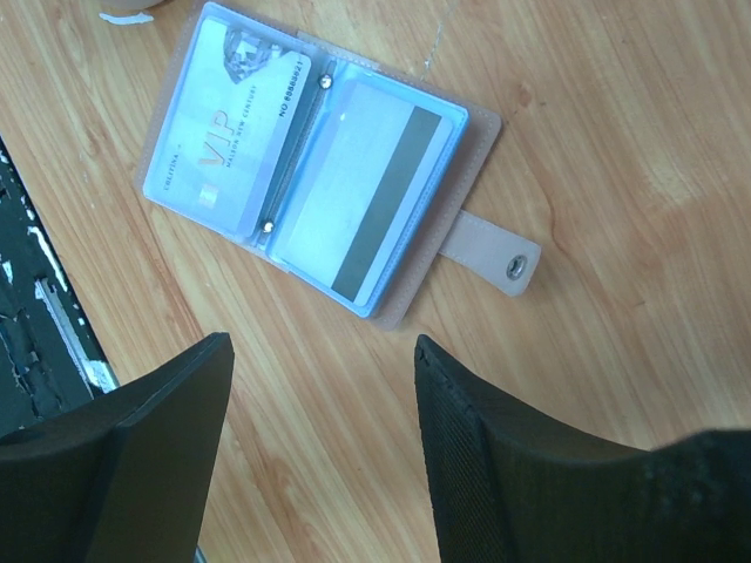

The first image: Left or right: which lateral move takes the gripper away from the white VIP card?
Right.
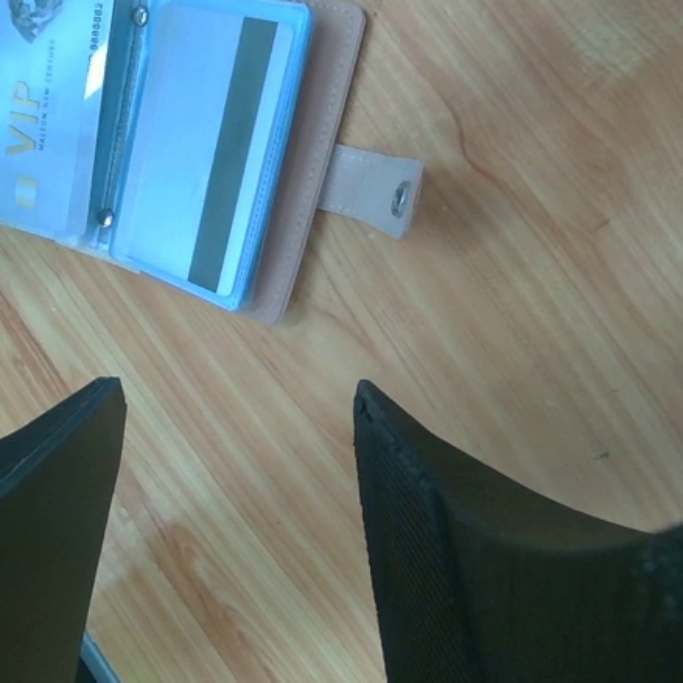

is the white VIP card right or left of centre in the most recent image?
Left.
